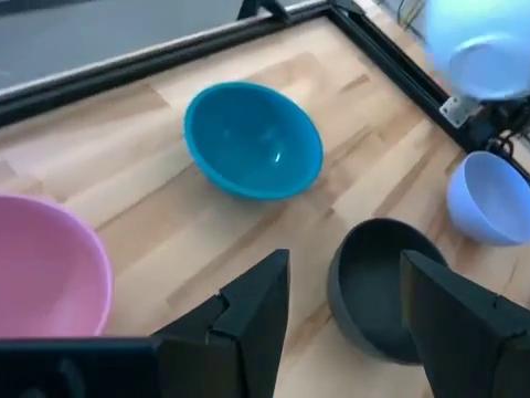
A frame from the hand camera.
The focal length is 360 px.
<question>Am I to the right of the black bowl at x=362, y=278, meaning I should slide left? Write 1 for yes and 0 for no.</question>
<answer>0</answer>
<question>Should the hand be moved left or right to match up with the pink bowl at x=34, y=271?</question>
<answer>Going by the photo, left.</answer>
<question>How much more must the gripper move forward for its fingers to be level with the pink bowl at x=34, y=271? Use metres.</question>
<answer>Something like 0.152 metres.</answer>
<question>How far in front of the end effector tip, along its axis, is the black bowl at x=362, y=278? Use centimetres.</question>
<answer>The black bowl at x=362, y=278 is 26.1 centimetres ahead.</answer>
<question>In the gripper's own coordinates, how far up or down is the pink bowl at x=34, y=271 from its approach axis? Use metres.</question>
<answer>You'd move 0.094 metres down.</answer>
